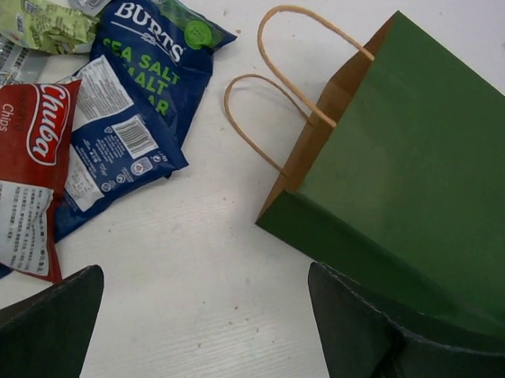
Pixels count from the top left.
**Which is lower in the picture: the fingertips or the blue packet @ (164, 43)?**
The fingertips

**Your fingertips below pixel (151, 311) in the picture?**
No

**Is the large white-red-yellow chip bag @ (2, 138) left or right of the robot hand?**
Left

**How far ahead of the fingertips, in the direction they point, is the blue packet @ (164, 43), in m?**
0.283 meters

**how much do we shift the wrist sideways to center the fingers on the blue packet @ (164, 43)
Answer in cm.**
Left: 5.2 centimeters

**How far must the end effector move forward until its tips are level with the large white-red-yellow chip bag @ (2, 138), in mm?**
128 millimeters

